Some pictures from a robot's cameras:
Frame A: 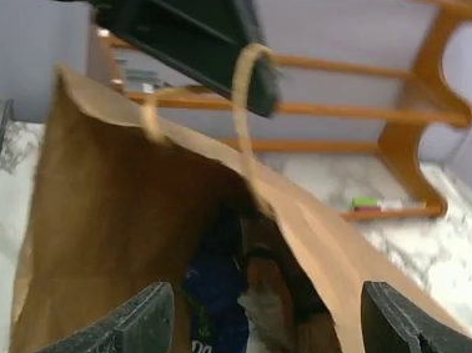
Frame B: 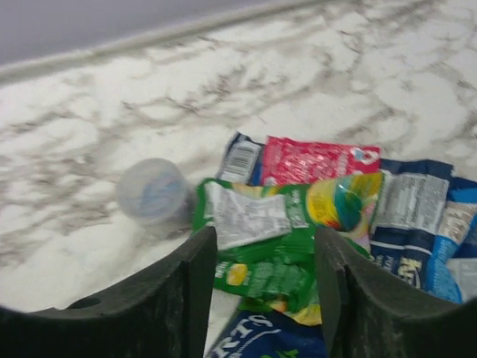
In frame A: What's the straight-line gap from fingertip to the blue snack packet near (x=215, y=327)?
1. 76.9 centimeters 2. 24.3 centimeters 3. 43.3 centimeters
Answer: 2
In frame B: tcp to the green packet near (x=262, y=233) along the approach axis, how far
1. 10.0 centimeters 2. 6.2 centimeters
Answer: 2
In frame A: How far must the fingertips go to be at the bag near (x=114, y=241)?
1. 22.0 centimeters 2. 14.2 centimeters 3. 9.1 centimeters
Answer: 1
